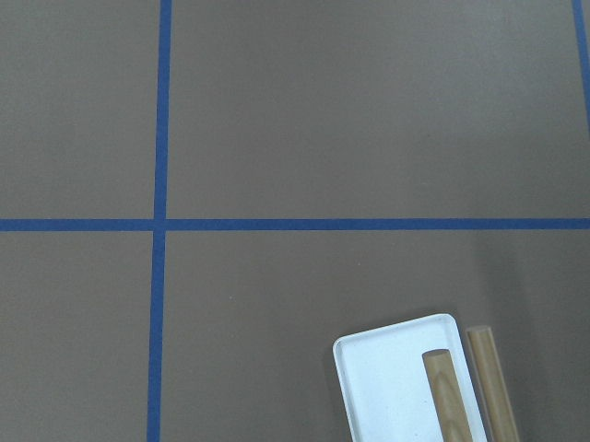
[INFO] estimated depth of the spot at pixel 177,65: 0.376 m
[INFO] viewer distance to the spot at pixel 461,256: 0.375 m
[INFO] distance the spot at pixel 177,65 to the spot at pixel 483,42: 0.287 m
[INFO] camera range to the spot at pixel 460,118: 0.395 m
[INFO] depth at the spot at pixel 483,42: 0.409 m
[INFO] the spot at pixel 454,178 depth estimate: 0.385 m
